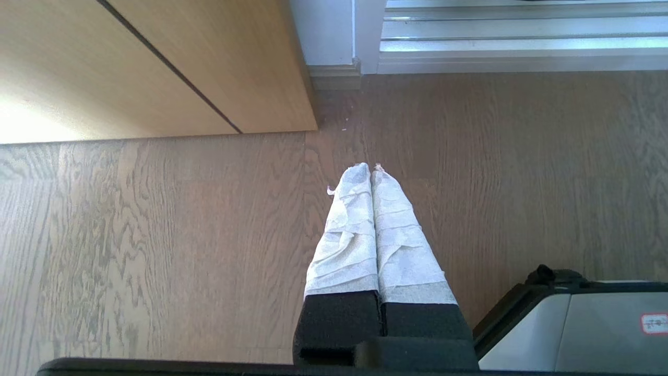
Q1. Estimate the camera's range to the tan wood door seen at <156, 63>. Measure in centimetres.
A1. around 41.1 centimeters

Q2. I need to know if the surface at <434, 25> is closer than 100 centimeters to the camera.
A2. yes

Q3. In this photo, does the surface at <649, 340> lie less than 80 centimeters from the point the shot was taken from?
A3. yes

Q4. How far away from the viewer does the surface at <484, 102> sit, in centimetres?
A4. around 69.1 centimeters

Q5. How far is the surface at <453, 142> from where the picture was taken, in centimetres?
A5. around 68.4 centimeters

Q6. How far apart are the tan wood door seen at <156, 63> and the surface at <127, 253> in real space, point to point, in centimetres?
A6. around 44.4 centimeters

